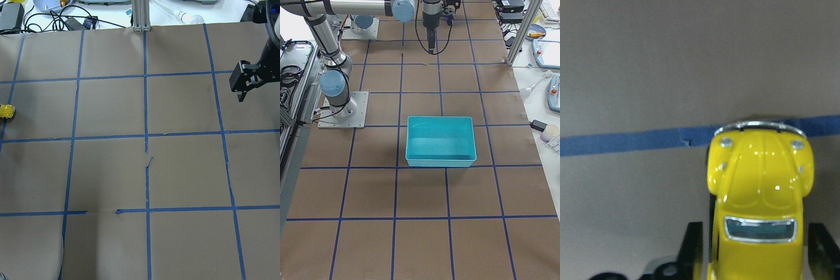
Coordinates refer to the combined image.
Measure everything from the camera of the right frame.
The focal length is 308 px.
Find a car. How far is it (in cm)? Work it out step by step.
Pixel: (760, 181)
Edge pixels: (713, 204), (803, 204)
Apparent size = 803 - 713 = 90 px
Real size ≈ 4.1 cm
Depth = focal length · real size / apparent size = 308 · 4.1 / 90 = 14.0 cm
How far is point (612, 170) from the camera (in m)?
0.169
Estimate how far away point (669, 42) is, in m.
0.155
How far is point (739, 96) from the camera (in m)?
0.159
